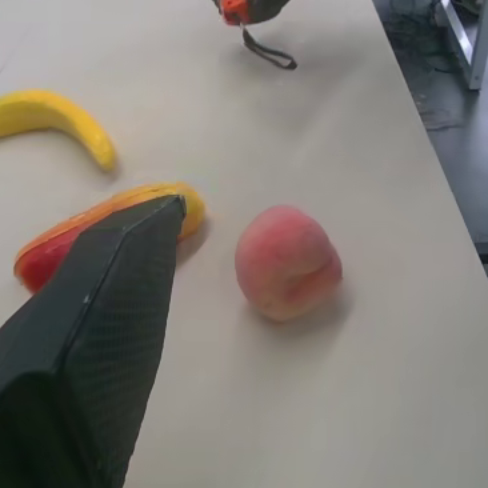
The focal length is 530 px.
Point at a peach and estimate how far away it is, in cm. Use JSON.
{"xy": [287, 260], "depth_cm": 26.5}
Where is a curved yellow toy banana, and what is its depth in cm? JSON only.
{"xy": [20, 111], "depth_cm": 44.5}
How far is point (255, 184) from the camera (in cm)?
38.1
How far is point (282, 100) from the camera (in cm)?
45.6
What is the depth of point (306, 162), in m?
0.395
